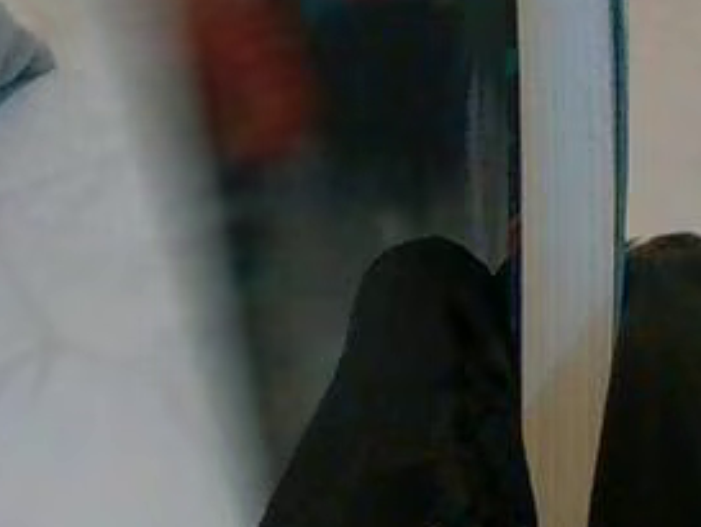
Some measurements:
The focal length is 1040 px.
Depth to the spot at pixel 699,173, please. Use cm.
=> Maybe 40.9 cm.
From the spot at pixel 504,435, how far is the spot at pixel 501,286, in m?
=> Straight line: 0.013 m.
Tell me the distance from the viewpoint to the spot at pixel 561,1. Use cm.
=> The spot at pixel 561,1 sits about 7.1 cm away.
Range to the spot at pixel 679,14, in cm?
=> It's roughly 50.3 cm from the lens.
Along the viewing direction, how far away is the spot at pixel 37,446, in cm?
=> Around 32.8 cm.
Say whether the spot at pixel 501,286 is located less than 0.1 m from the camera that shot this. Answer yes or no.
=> Yes
